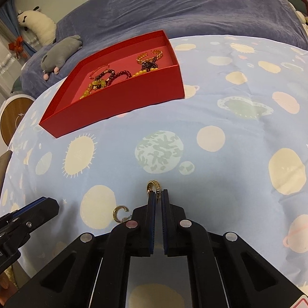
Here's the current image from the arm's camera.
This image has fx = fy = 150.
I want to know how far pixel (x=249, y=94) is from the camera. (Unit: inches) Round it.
approx. 6 inches
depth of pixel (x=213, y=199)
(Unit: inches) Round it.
approx. 4 inches
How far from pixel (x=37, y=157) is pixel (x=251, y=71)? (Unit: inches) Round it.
approx. 17 inches
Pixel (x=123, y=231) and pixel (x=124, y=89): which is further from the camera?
pixel (x=124, y=89)
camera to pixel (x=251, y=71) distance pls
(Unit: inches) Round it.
approx. 7 inches
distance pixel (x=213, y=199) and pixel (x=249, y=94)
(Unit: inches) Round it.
approx. 6 inches
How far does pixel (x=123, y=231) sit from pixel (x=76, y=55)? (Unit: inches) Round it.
approx. 47 inches
